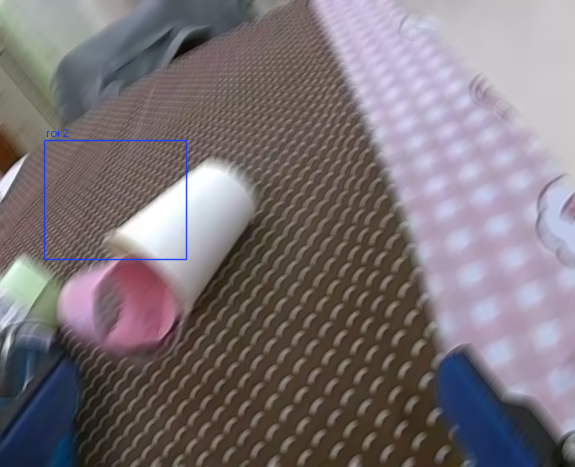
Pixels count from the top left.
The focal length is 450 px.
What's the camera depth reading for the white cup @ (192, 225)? 268 mm
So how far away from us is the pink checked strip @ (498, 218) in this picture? 231 mm
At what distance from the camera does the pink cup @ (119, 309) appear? 250 mm
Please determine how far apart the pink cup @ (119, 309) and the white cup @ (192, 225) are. 67 mm
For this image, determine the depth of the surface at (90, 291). 242 mm
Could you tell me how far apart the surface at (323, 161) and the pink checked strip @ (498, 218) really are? 142 mm
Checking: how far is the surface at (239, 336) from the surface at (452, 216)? 141 mm
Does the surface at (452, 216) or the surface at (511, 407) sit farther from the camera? the surface at (452, 216)
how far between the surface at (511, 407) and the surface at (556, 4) 2223 mm
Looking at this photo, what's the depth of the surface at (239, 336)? 258 mm
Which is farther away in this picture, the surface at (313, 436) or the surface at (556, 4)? the surface at (556, 4)
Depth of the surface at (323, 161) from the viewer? 331 mm
